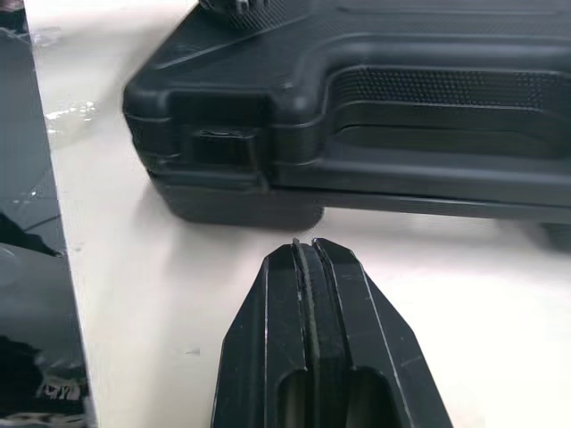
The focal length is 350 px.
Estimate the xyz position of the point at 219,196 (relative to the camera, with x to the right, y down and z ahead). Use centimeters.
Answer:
(-2.5, -0.7, 13.7)

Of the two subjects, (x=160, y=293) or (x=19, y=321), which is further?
(x=19, y=321)

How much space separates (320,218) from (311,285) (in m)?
0.075

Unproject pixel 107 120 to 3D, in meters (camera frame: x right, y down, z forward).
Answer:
(-0.106, -0.057, 0.212)

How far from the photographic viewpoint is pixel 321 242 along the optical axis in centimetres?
8.4

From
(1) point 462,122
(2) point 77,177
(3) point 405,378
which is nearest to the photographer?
(3) point 405,378

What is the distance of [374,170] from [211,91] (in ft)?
0.201

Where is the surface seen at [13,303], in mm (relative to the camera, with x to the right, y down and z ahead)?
(-231, 76, 301)

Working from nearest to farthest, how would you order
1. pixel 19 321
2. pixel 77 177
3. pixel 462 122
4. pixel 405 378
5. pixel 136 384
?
1. pixel 405 378
2. pixel 136 384
3. pixel 462 122
4. pixel 77 177
5. pixel 19 321

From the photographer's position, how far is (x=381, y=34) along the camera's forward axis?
0.130 meters

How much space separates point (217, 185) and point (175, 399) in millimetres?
73

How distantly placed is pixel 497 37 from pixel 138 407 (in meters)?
0.172

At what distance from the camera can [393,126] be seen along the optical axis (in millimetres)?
144

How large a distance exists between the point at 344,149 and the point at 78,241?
11.8 cm

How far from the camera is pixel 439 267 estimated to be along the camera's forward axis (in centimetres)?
12.5

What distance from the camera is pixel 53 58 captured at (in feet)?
0.925

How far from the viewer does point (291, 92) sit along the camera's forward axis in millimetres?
112

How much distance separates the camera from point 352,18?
139 millimetres

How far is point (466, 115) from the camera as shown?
137mm

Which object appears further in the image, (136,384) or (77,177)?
(77,177)

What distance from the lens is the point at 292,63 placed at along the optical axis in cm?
12.0

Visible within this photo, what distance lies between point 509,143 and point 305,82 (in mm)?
84

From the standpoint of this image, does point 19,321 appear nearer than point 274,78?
No
